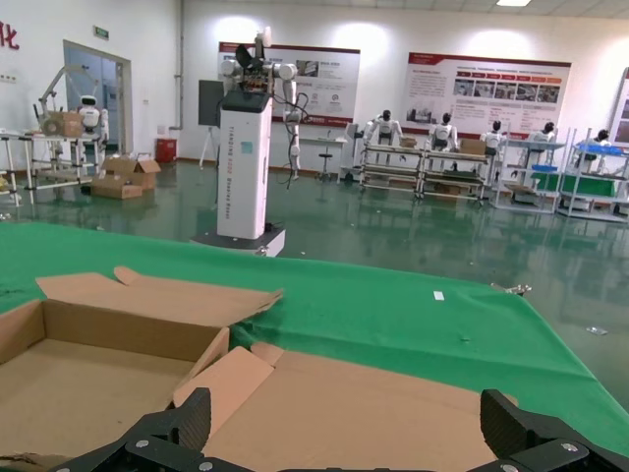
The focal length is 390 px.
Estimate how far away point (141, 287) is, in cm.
63.8
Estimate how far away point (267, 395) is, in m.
0.388
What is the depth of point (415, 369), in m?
0.482
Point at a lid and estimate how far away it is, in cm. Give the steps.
Pixel: (151, 297)
Edge pixels: (44, 278), (261, 311)
Apparent span = √((261 - 44)² + (311 - 278)²) = 219 px
Physical span ≈ 30.5 cm
Depth = focal length × physical span / apparent span = 390 × 30.5 / 219 = 54.3 cm
